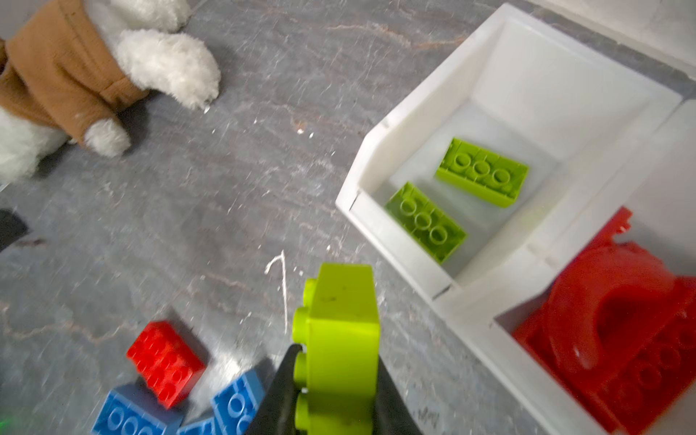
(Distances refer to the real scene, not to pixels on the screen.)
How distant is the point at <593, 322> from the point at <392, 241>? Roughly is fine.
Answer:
13 centimetres.
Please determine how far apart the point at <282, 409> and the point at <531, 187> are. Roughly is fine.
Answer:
25 centimetres.
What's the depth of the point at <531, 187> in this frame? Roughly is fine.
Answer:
21 centimetres.
